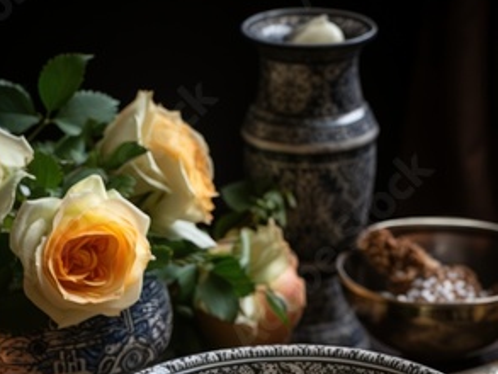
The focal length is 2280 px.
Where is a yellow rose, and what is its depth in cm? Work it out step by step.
Location: (82, 252)
Opposite edges: (72, 323), (94, 175)
Size in pixels = sqrt((94 - 72)^2 + (323 - 175)^2) = 150 px
True size: about 7.4 cm
Distance = focal length * true size / size in pixels = 2280 * 7.4 / 150 = 112.5 cm
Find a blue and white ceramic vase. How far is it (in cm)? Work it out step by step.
Location: (313, 148)
Opposite edges: (299, 9), (333, 342)
Size in pixels = sqrt((333 - 299)^2 + (342 - 9)^2) = 335 px
True size: about 20.1 cm
Distance = focal length * true size / size in pixels = 2280 * 20.1 / 335 = 136.8 cm
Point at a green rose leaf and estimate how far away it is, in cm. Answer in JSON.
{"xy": [2, 104], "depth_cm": 122.5}
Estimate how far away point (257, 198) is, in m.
1.37
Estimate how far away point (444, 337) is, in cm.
131.9
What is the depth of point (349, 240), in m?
1.41
